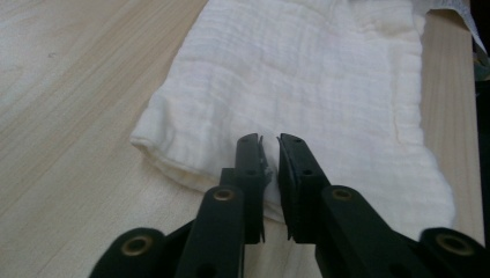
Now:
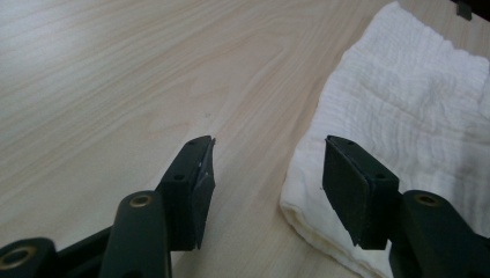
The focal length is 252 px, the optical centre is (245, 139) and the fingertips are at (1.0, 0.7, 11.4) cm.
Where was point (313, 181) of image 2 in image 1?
[180, 108]
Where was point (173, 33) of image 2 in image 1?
out of view
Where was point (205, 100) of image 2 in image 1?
[51, 38]
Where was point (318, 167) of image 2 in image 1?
[186, 91]
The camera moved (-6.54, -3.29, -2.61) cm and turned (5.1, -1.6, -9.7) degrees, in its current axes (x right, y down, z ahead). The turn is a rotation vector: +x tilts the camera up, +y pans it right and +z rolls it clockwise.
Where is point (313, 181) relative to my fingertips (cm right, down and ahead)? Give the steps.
In image 1: (180, 108)
Lens distortion: small
With the camera's turn undone = (180, 108) rotated by (-5.1, 1.6, 9.7) degrees = (192, 121)
Parallax in x = 192 - 313 = -121 px
Pixels from centre = 192 - 245 = -53 px
Depth = (focal length * move right - pixels from centre * move ahead) / parallax = (252 * (-6.54) - (-53) * (-2.61)) / (-121) = (-1648.08 - 138.33) / (-121) = -1786.41 / (-121) = 14.8 cm
Right of the camera = (x - centre x) * depth / focal length = (313 - 245) * 14.8 / 252 = 4.0 cm
Down from the camera = (y - centre y) * depth / focal length = (181 - 139) * 14.8 / 252 = 2.5 cm
From the fingertips = (right, down, depth) - fingertips = (4.0, 2.5, 14.8) - (1.0, 0.7, 11.4) = (3.0, 1.8, 3.4) cm
Would the fingertips close on that exact spot? no
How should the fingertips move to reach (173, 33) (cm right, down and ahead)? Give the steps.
In image 1: out of view, so can't triangulate
Estimated depth: about 19.6 cm
Right of the camera = (x - centre x) * depth / focal length = (173 - 245) * 19.6 / 252 = -5.6 cm
Down from the camera = (y - centre y) * depth / focal length = (33 - 139) * 19.6 / 252 = -8.2 cm
From the fingertips = (right, down, depth) - fingertips = (-5.6, -8.2, 19.6) - (1.0, 0.7, 11.4) = (-6.6, -8.9, 8.2) cm
Would the fingertips close on that exact spot? no
